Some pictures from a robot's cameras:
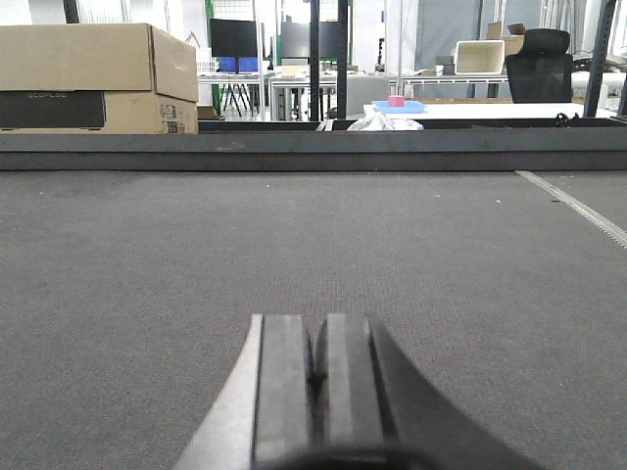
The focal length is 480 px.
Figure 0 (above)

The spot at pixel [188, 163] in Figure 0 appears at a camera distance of 101.8 centimetres.
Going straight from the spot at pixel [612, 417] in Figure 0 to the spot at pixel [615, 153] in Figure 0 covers 83.5 centimetres.
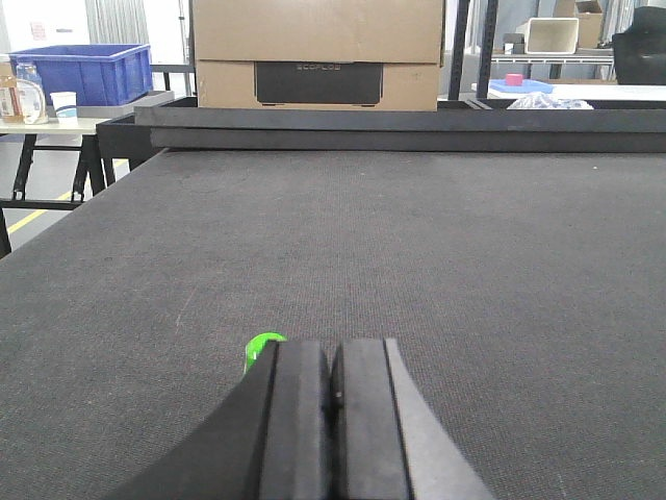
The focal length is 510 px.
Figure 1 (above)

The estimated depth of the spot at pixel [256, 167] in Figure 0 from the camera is 101.8 centimetres.
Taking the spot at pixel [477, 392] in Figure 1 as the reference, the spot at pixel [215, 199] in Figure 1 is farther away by 38.0 centimetres.
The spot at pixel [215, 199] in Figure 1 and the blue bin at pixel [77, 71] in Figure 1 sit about 121.3 centimetres from each other.
